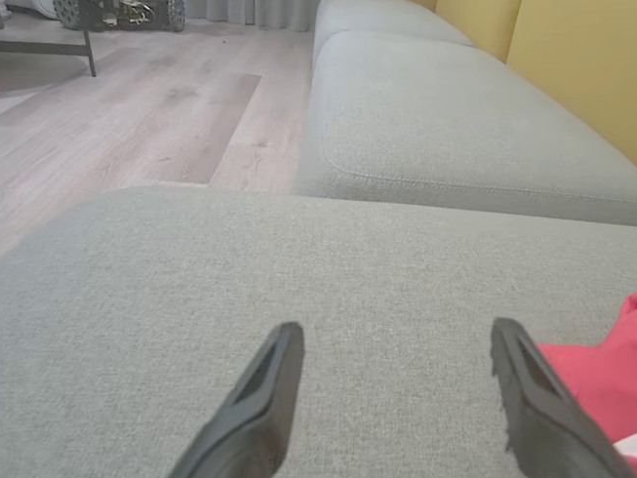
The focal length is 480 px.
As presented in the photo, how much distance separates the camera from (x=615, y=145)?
88.6cm

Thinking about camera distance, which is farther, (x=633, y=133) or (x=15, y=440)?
(x=633, y=133)

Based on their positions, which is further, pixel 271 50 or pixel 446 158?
pixel 271 50

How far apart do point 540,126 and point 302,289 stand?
0.646m

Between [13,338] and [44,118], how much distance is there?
162.5 centimetres

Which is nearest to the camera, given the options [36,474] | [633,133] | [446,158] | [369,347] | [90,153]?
[36,474]

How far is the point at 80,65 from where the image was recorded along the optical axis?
7.516ft

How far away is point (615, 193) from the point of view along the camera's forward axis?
25.67 inches

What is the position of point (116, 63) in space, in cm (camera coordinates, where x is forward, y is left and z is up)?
(239.3, 89.6, 78.3)

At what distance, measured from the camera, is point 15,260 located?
0.398 m

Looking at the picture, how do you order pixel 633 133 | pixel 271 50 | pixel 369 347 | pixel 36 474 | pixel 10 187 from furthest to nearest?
1. pixel 271 50
2. pixel 10 187
3. pixel 633 133
4. pixel 369 347
5. pixel 36 474

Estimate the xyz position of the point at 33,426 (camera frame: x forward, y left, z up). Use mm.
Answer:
(251, 143, -95)

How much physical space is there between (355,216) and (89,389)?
0.271 metres

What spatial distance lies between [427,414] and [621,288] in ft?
0.727

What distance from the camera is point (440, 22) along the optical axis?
2043 mm

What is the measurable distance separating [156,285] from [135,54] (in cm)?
254.8

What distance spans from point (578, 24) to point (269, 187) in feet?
2.873

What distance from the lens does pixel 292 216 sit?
45.6cm

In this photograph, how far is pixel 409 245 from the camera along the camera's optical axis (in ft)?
1.337

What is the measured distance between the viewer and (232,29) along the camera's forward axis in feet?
11.209

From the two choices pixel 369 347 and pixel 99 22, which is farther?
pixel 99 22

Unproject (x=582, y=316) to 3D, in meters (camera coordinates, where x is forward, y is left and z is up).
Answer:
(0.320, -0.193, -0.056)

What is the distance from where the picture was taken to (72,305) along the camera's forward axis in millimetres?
335
